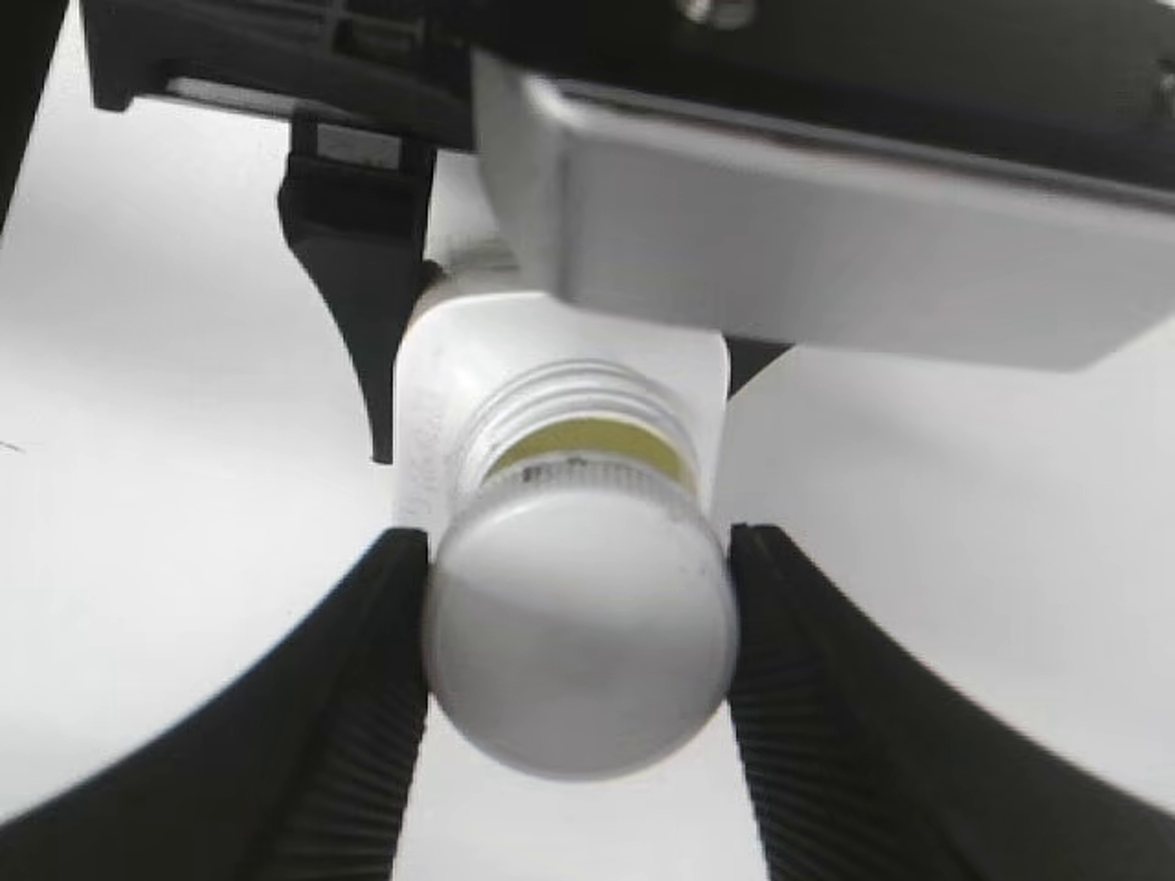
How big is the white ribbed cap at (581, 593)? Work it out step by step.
Actual size ≈ 4.0 cm
Edges: (581, 459), (581, 777)
Size in pixels = 777 − 459 = 318 px
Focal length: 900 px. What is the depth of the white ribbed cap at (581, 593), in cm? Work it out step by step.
Depth = focal length × actual size / size in pixels = 900 × 4.0 / 318 = 11.3 cm
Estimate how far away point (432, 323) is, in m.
0.151
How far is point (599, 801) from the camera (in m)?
0.293
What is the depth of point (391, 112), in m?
0.146
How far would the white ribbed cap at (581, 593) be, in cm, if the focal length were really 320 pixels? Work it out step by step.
Depth = focal length × actual size / size in pixels = 320 × 4.0 / 318 = 4.0 cm
